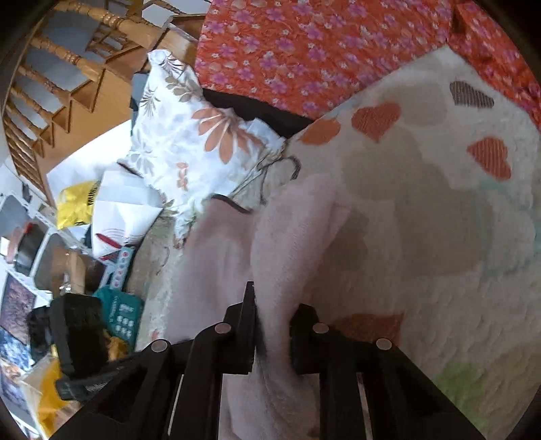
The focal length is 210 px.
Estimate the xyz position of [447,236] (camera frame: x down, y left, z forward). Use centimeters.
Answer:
(0.3, -16.2, 13.6)

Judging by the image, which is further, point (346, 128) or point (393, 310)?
point (346, 128)

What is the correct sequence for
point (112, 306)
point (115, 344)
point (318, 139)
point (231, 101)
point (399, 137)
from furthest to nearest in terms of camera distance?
point (112, 306)
point (115, 344)
point (231, 101)
point (318, 139)
point (399, 137)

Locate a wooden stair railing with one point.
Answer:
(58, 51)

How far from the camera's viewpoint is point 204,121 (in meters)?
0.385

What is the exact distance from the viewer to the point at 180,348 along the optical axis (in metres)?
0.070

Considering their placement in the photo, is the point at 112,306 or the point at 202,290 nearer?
the point at 202,290

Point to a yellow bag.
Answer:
(74,202)

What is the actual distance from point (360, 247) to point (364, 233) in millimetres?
16

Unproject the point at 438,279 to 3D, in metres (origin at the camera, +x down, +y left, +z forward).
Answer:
(0.039, -0.146, 0.130)

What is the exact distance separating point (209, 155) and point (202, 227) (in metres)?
0.263

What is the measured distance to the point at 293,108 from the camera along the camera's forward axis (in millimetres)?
405

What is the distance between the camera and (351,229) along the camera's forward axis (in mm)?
221

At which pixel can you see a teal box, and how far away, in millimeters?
(122,311), 624 millimeters

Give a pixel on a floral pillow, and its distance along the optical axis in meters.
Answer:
(200, 141), 0.408 meters

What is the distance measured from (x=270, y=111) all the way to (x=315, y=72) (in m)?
0.138

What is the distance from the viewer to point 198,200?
1.694ft

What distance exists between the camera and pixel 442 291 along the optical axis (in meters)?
0.123

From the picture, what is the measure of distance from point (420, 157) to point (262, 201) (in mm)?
275

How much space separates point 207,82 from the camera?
1.188 ft

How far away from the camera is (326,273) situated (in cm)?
21.9
